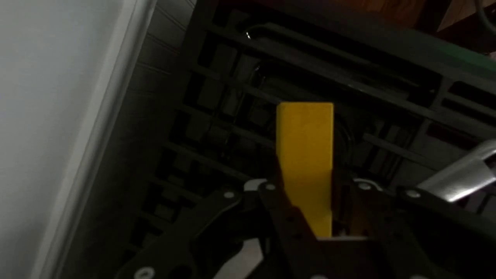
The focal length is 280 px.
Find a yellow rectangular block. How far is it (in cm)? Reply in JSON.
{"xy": [305, 118], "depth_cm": 14.8}
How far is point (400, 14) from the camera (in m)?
1.249
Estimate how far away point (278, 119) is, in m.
0.152
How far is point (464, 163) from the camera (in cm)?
22.0
